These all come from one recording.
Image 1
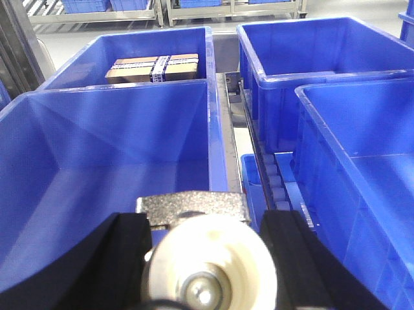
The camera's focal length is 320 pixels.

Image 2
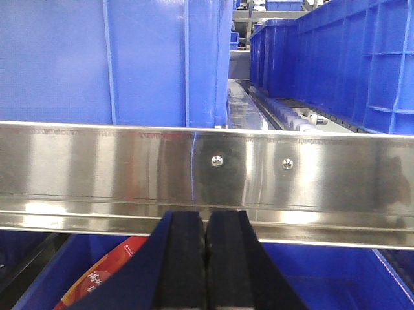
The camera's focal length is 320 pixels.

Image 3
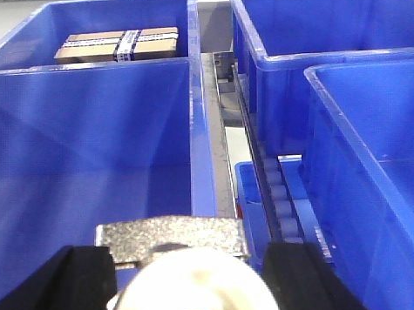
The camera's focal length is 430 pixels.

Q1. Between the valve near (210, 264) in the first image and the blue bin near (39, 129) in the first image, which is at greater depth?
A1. the blue bin

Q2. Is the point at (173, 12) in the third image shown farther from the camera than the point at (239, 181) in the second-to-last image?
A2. yes

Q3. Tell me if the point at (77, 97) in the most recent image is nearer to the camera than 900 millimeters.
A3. yes

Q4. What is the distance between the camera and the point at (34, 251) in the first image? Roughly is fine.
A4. 477 millimeters

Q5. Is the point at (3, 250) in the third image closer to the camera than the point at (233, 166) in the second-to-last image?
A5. no

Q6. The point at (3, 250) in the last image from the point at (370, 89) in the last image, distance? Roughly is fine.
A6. 498 millimeters

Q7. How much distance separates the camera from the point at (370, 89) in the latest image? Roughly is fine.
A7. 571 millimeters

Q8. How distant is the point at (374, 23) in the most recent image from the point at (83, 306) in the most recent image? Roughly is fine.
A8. 1006 millimeters

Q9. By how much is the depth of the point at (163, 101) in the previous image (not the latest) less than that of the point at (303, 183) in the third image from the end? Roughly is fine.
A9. 269 millimeters

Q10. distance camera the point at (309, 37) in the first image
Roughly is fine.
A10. 945 millimeters

